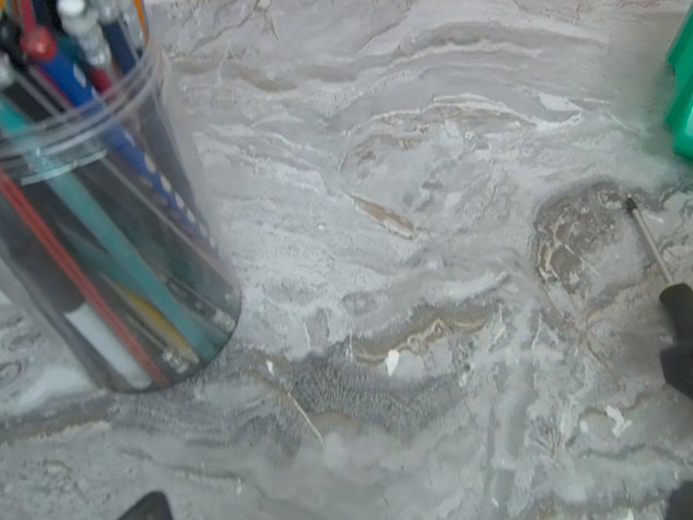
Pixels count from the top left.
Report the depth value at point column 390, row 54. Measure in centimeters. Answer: 42 cm
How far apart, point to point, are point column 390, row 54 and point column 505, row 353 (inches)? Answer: 11 in
